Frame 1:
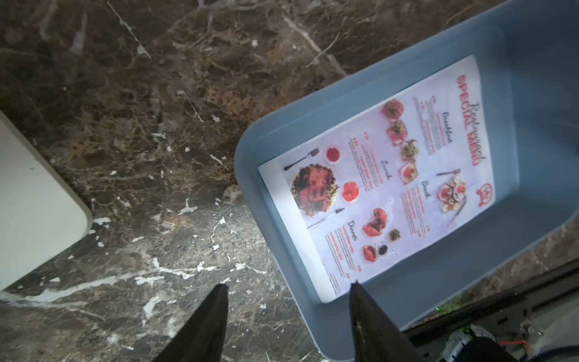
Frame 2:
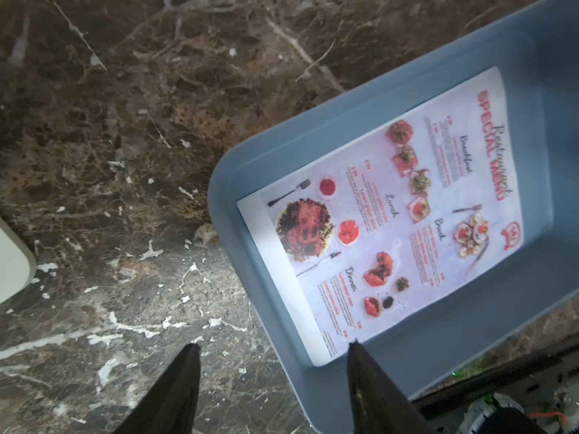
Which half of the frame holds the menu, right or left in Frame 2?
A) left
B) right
B
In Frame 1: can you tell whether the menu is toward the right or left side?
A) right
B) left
A
